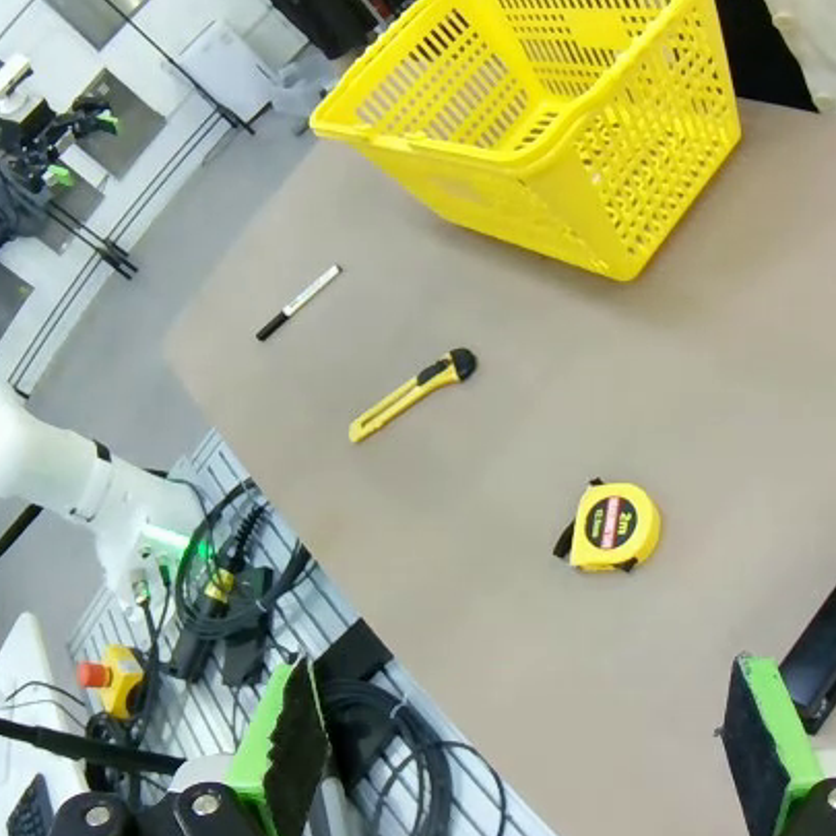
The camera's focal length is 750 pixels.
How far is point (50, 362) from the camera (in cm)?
403.2
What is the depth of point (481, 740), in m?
0.500
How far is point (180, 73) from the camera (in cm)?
377.0
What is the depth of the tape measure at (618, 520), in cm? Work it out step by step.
Physical size ≈ 6.6 cm
Endpoints: (592, 571), (637, 485)
Size in the image = √((637 - 592)² + (571 - 485)²) = 97 px
Distance from the camera = focal length · physical size / size in the image = 750 · 6.6 / 97 = 51.0 cm
